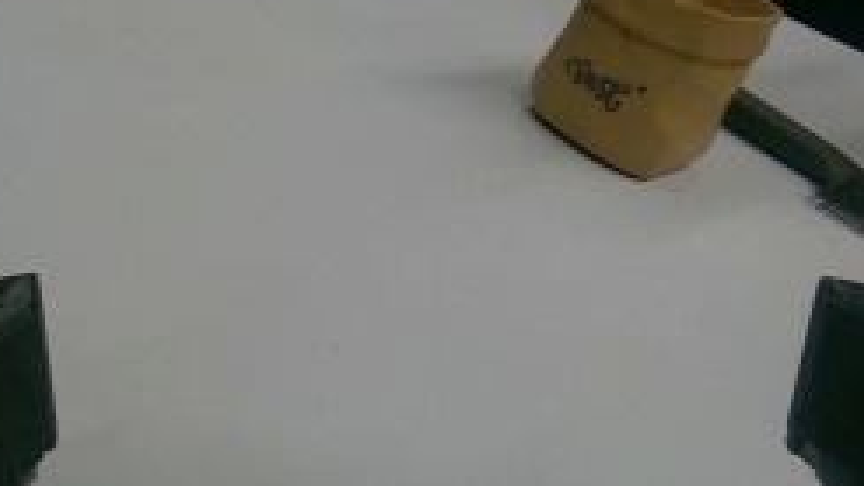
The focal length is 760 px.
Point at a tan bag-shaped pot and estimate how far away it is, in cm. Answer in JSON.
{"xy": [655, 50], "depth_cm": 30.4}
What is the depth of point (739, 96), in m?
0.408
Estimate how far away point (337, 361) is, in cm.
20.9
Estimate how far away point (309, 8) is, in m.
0.410
